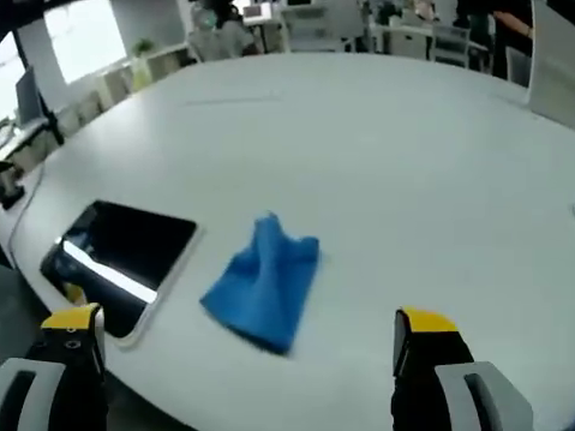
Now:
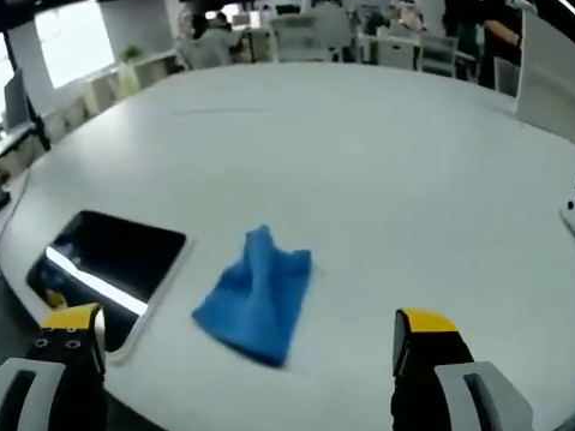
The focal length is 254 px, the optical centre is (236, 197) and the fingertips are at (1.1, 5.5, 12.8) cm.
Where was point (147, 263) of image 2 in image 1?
[157, 251]
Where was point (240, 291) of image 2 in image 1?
[248, 276]
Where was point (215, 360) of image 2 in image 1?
[221, 347]
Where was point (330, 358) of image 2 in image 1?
[335, 347]
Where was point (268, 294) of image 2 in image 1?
[275, 281]
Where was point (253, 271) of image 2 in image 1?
[261, 258]
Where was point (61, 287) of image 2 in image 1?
[75, 276]
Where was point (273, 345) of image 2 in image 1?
[278, 332]
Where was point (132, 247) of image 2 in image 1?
[143, 236]
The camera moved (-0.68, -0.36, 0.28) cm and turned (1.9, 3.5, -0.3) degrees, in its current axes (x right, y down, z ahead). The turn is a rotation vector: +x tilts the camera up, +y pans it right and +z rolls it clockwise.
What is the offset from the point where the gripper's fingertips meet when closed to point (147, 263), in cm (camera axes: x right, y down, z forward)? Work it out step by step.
In image 1: (157, 251)
Lens distortion: small
Corrected for the turn = (157, 251) rotated by (-1.9, -3.5, 0.3) degrees = (139, 261)
Shift in x = 139 - 147 = -8 px, too small to triangulate
Depth by eye ≈ 25.9 cm
Right of the camera ≈ -9.8 cm
Down from the camera ≈ 7.3 cm
From the fingertips = (right, down, depth) - fingertips = (-9.8, 7.3, 25.9) - (1.1, 5.5, 12.8) = (-10.9, 1.8, 13.1) cm
Between the fingers? no
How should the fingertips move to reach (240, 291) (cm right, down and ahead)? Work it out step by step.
In image 1: (248, 276)
Lens distortion: small
Corrected for the turn = (248, 276) rotated by (-1.9, -3.5, 0.3) degrees = (232, 285)
Shift in x = 232 - 240 = -8 px, too small to triangulate
Depth by eye ≈ 21.4 cm
Right of the camera ≈ 0.4 cm
Down from the camera ≈ 8.3 cm
From the fingertips = (right, down, depth) - fingertips = (0.4, 8.3, 21.4) - (1.1, 5.5, 12.8) = (-0.7, 2.8, 8.6) cm
Between the fingers? no
